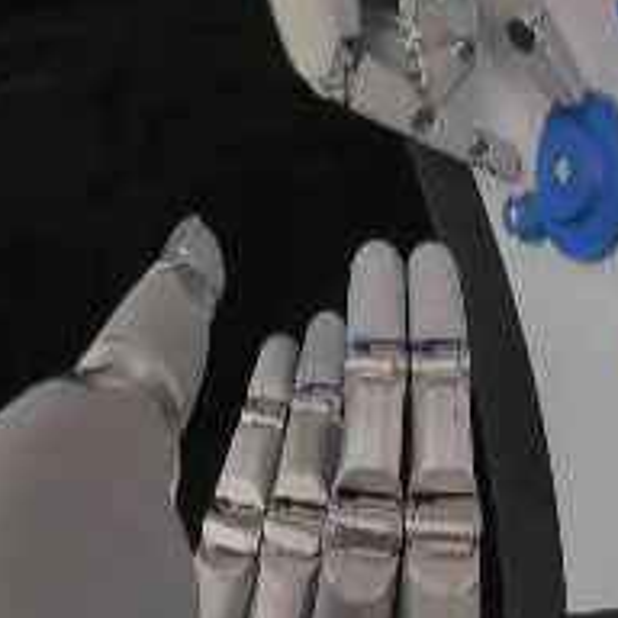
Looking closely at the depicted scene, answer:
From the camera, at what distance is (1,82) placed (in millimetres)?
953

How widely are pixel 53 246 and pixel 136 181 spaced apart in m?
0.185

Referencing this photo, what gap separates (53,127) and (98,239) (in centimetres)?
34.0

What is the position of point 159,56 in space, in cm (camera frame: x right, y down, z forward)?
(-32.2, -50.5, 99.1)

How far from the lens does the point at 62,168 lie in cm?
79.5

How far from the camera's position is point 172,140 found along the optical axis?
33.39 inches

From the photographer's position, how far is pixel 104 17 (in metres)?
1.110

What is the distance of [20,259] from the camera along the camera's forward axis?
683mm

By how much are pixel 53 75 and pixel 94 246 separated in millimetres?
541

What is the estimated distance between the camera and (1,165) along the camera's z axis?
79.7 centimetres

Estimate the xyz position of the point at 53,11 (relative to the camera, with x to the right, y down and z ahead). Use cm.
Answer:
(-70.8, -79.4, 113.5)

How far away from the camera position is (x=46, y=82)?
0.946 metres

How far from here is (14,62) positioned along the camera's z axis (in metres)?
0.995

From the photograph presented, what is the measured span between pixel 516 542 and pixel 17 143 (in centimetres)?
105.0

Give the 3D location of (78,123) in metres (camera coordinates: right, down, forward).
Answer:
(-0.475, -0.351, 0.867)

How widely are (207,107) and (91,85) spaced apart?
315mm

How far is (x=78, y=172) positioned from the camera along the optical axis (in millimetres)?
792
